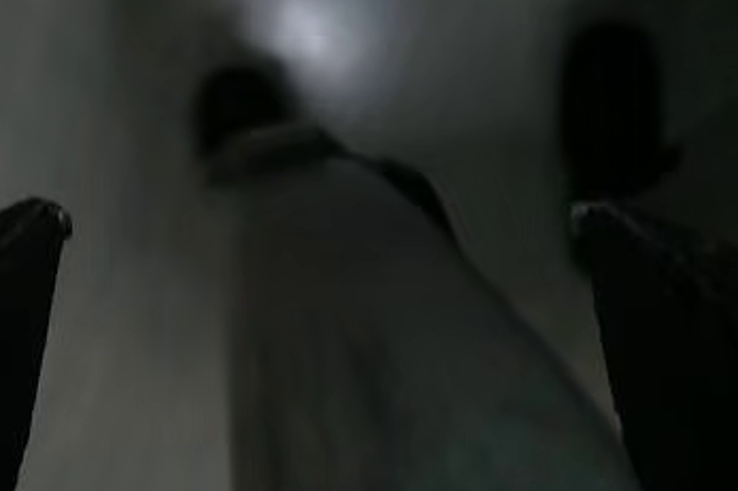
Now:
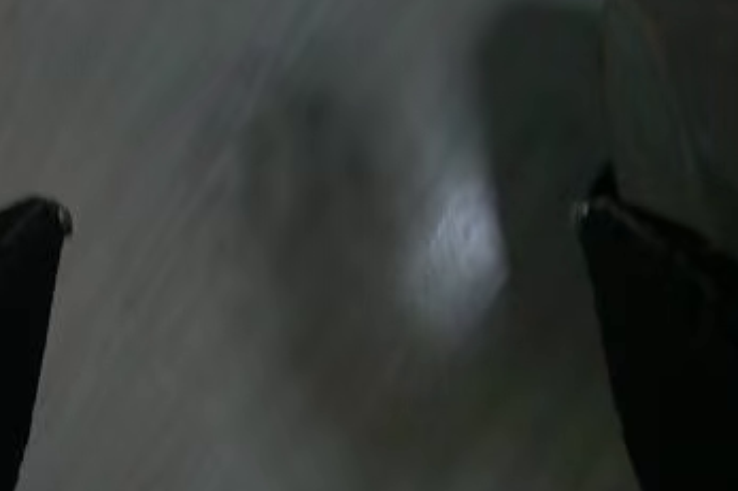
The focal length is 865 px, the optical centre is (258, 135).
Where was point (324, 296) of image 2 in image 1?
hidden
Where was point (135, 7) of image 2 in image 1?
out of view
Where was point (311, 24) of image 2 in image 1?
out of view
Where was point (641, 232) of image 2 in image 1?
on the gripper
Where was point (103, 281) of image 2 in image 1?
out of view
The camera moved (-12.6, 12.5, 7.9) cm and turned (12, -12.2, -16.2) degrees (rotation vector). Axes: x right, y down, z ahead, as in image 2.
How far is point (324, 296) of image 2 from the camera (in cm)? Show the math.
Match in image 1: hidden, so can't triangulate
Depth by eye ≈ 54.0 cm
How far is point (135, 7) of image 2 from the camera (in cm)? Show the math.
Match in image 1: out of view, so can't triangulate
Depth by eye ≈ 58.3 cm
